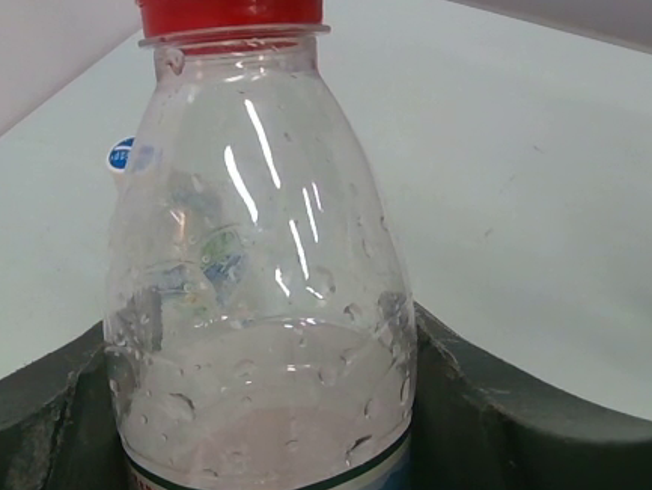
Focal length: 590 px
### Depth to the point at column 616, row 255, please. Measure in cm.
47.3

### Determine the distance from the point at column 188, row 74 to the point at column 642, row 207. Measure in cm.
49.0

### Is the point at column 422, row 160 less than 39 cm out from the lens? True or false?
False.

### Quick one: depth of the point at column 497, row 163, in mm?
542

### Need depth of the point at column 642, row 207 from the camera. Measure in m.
0.496

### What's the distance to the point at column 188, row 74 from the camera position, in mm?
93

